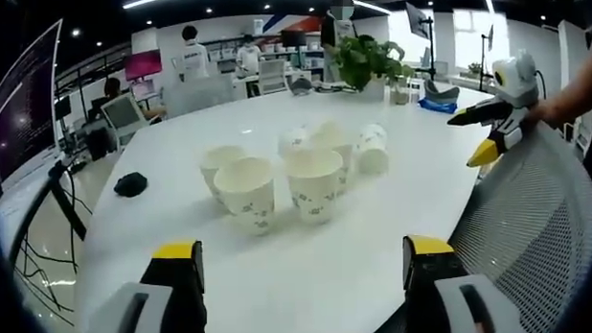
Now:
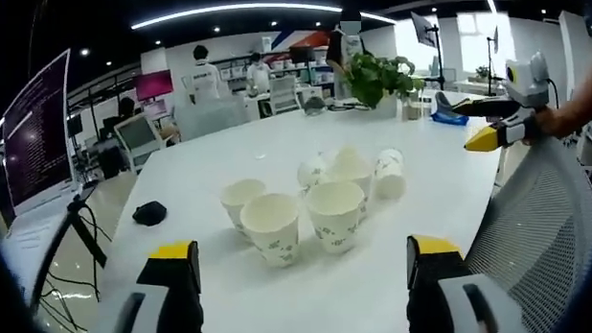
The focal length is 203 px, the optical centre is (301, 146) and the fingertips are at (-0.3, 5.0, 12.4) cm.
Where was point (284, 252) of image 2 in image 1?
[258, 218]
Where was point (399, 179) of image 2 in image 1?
[382, 155]
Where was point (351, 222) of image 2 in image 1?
[328, 189]
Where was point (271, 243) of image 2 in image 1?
[244, 206]
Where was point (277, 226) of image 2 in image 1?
[250, 188]
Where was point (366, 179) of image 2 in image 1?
[346, 148]
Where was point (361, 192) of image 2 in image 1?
[340, 158]
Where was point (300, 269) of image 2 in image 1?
[276, 237]
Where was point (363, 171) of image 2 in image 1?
[344, 140]
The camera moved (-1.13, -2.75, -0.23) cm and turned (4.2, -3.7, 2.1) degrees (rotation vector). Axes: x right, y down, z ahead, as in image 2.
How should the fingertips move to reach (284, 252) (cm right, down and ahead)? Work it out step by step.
Same point in image 1: (258, 218)
Lens distortion: too large to triangulate
Depth by eye ≈ 22.7 cm
Right of the camera ≈ -2.2 cm
Down from the camera ≈ 13.1 cm
From the fingertips = (right, down, depth) − fingertips = (-2.2, 13.1, 22.7) − (-0.3, 5.0, 12.4) = (-1.9, 8.1, 10.3) cm
Between the fingers? no
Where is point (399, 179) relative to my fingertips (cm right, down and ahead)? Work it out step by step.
Same point in image 1: (382, 155)
Lens distortion: too large to triangulate
Depth by eye ≈ 32.4 cm
Right of the camera ≈ 17.2 cm
Down from the camera ≈ 5.8 cm
From the fingertips = (right, down, depth) − fingertips = (17.2, 5.8, 32.4) − (-0.3, 5.0, 12.4) = (17.5, 0.8, 20.0) cm
Between the fingers? no
